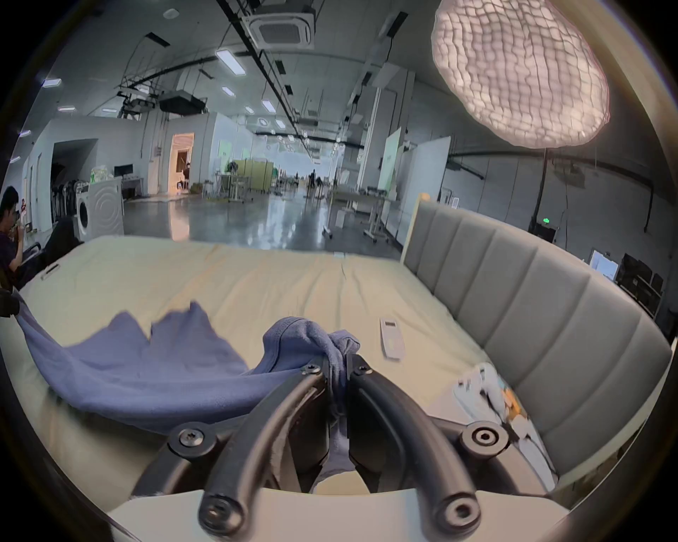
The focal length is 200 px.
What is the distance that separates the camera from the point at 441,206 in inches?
28.86

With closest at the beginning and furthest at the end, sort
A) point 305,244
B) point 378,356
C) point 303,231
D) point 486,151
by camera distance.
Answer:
point 378,356 < point 305,244 < point 303,231 < point 486,151

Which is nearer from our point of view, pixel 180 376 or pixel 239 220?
pixel 180 376

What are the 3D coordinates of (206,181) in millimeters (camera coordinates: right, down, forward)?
(-4130, -2807, 4957)

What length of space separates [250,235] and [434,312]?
261.4 cm

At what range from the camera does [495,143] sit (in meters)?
4.68

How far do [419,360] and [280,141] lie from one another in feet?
25.11

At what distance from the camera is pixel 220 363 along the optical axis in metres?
0.32

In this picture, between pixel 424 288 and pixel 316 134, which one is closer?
pixel 424 288

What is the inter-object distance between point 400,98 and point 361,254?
212.22 inches

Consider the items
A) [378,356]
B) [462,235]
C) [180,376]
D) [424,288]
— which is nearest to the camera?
[180,376]

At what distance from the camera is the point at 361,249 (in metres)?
2.77

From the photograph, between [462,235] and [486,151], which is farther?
[486,151]

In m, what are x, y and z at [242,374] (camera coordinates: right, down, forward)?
(-0.177, 0.190, 0.309)

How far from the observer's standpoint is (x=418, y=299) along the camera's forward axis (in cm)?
68.4

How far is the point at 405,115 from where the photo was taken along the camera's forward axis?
455.4 cm

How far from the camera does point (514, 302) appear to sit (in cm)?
38.0

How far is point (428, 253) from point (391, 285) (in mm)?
214

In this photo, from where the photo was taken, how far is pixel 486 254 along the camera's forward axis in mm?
494

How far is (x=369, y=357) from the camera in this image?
0.42 m

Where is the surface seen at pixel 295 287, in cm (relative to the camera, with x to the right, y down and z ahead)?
(-14.2, 5.3, 63.3)

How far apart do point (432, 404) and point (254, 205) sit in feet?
17.03

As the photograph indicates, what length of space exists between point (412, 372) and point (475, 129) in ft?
29.35
